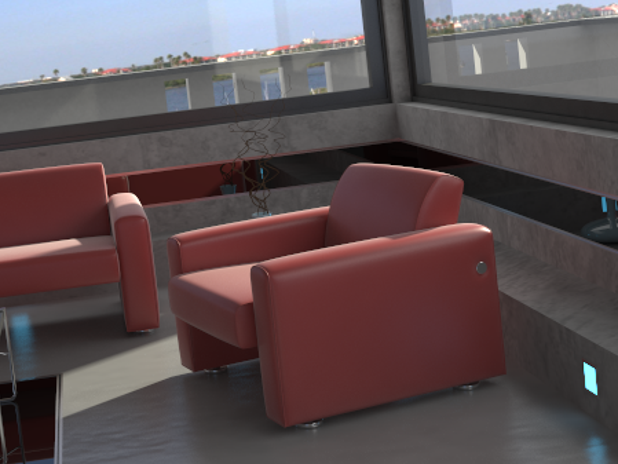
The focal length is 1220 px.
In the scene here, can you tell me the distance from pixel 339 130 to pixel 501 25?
1.85 m

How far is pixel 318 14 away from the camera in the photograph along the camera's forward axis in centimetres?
829

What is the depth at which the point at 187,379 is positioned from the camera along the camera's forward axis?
5713 mm

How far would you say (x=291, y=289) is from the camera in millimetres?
4724

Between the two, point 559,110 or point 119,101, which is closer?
point 559,110

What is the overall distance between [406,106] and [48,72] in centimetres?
238

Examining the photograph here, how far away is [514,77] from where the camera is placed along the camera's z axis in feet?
21.7

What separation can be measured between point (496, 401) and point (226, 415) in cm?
109

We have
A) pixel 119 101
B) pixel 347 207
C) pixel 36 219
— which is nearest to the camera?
pixel 347 207

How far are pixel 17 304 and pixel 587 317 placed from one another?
4.02 meters

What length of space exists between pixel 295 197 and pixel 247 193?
0.33 metres

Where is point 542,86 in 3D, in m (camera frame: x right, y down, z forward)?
(1.17, -0.74, 6.25)

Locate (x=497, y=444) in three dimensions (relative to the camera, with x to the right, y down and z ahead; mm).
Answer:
(667, 753, 4546)

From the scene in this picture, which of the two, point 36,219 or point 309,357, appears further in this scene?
point 36,219

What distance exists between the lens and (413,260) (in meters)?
4.95

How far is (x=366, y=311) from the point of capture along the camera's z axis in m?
4.88

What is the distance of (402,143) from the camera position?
8.29 metres

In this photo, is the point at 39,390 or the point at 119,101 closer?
the point at 39,390

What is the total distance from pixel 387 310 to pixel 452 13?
308 cm

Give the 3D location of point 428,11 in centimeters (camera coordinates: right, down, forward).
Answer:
(77, -142, 792)

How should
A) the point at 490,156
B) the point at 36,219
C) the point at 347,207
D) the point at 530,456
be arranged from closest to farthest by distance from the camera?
the point at 530,456 < the point at 347,207 < the point at 490,156 < the point at 36,219

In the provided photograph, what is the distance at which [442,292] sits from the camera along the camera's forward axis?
502cm

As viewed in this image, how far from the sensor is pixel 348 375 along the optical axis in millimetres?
4872
